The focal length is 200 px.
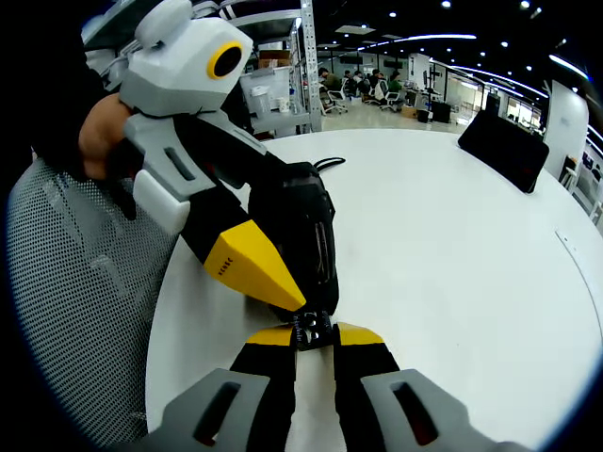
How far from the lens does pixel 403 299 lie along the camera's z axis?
132mm

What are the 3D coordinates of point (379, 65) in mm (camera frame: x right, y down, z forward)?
(1889, -4468, 3751)

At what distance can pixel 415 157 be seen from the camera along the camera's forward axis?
0.31m

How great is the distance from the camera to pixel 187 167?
7.8cm

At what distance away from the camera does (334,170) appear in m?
0.28

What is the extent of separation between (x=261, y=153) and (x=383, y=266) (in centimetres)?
13.5

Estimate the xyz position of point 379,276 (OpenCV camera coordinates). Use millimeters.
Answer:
(56, 36, 151)

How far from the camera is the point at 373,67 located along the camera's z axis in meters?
3.79

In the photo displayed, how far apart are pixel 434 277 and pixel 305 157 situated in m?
0.28

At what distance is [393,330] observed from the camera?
11.7 cm

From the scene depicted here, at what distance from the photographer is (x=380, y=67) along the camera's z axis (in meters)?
3.74

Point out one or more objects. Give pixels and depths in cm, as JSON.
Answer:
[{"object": "black tape measure", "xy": [299, 220], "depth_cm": 9.8}]

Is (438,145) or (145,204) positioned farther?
(438,145)

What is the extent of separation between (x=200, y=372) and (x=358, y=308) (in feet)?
0.41

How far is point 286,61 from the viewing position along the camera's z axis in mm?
826

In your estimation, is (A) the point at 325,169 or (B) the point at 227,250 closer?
(B) the point at 227,250

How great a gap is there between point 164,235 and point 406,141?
478mm

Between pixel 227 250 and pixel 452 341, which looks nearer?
pixel 227 250
